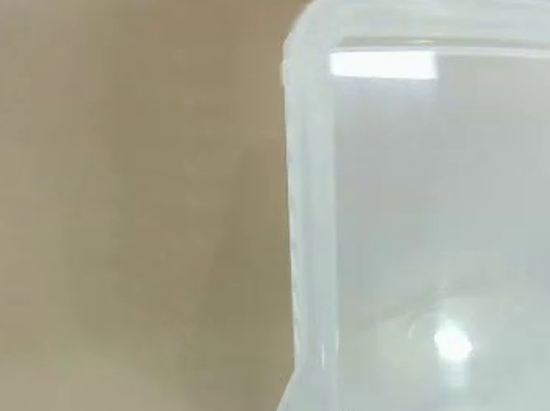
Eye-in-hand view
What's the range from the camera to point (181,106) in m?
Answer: That's 0.186 m.
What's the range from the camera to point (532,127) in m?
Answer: That's 0.184 m.
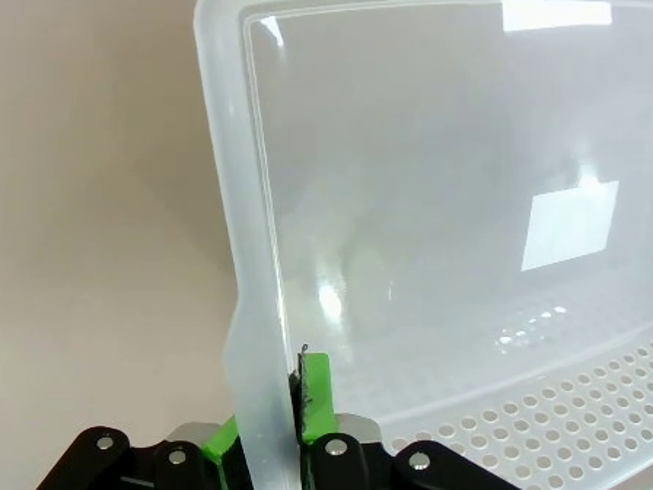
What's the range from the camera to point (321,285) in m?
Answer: That's 0.217 m.
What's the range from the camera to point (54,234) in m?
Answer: That's 0.241 m.
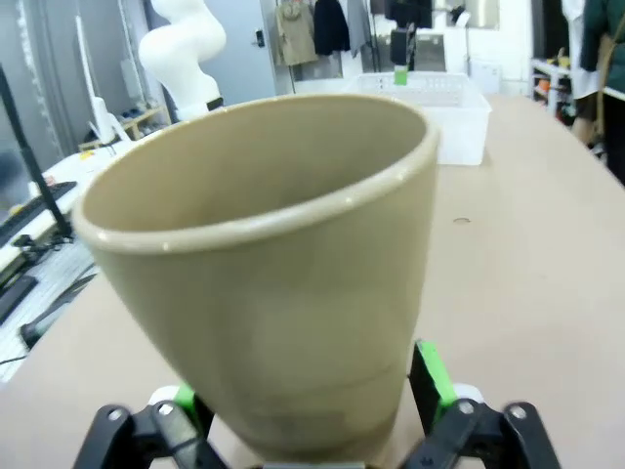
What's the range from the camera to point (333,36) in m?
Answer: That's 3.259 m.
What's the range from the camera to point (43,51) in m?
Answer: That's 1.826 m.
